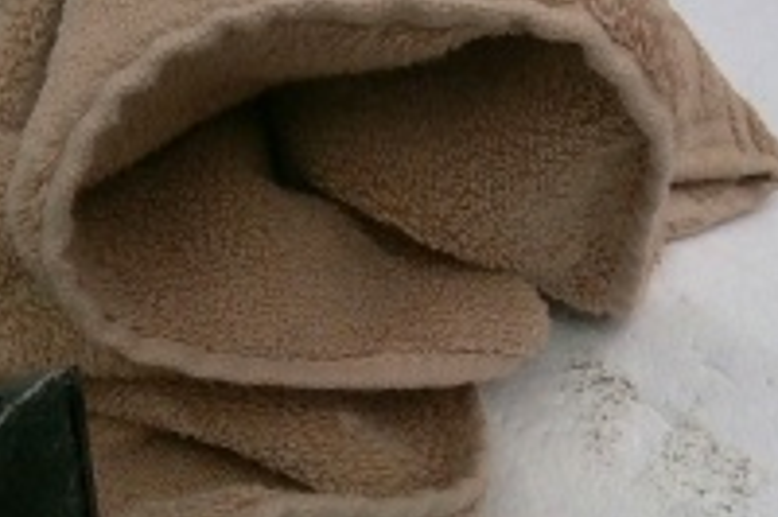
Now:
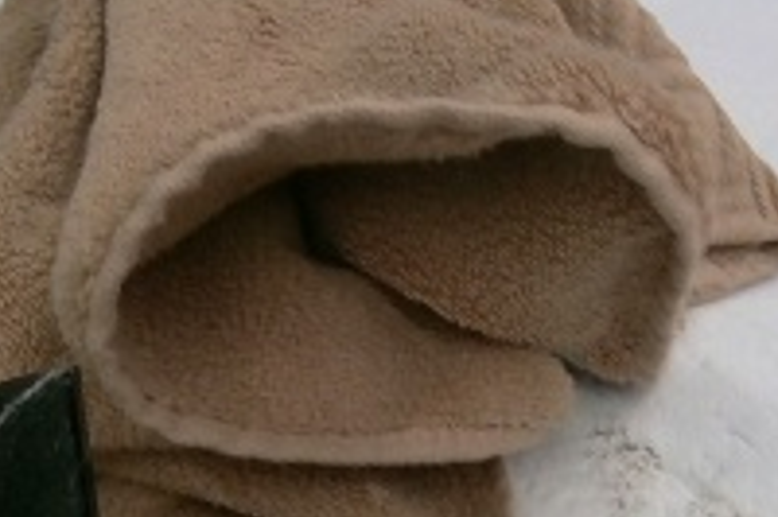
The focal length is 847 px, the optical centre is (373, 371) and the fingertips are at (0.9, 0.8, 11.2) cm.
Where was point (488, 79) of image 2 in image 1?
out of view
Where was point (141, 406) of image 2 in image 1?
[101, 324]
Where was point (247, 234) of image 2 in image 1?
[213, 157]
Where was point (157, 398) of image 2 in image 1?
[117, 318]
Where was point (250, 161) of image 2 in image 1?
[209, 64]
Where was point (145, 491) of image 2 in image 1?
[112, 424]
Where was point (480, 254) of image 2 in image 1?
[450, 170]
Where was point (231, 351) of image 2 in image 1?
[195, 274]
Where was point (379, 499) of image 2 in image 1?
[349, 427]
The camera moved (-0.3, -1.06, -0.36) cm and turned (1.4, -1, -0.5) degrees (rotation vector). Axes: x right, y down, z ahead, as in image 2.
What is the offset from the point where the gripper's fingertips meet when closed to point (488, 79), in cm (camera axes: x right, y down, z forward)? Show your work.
Match in image 1: out of view, so can't triangulate
Estimated depth ≈ 14.6 cm
Right of the camera = (x − centre x) × depth ÷ focal length = (488 − 373) × 14.6 ÷ 847 = 2.0 cm
Down from the camera = (y − centre y) × depth ÷ focal length = (79 − 371) × 14.6 ÷ 847 = -5.0 cm
From the fingertips = (right, down, depth) − fingertips = (2.0, -5.0, 14.6) − (0.9, 0.8, 11.2) = (1.1, -5.8, 3.4) cm
Between the fingers? no
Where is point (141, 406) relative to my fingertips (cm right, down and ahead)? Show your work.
Match in image 1: (101, 324)
Lens distortion: small
Without the rotation = (101, 324) rotated by (-1.4, 1, 0.5) degrees = (118, 343)
Disparity in y = 343 − 406 = -63 px
Pixels from centre = 343 − 371 = -28 px
Depth = (focal length × move down − pixels from centre × move ahead) ÷ disparity = (847 × (-1.06) − (-28) × (-0.36)) ÷ (-63) = (-897.82 − 10.08) ÷ (-63) = -907.9 ÷ (-63) = 14.4 cm
Right of the camera = (x − centre x) × depth ÷ focal length = (141 − 373) × 14.4 ÷ 847 = -3.9 cm
Down from the camera = (y − centre y) × depth ÷ focal length = (406 − 371) × 14.4 ÷ 847 = 0.6 cm
From the fingertips = (right, down, depth) − fingertips = (-3.9, 0.6, 14.4) − (0.9, 0.8, 11.2) = (-4.8, -0.2, 3.2) cm
Between the fingers? no
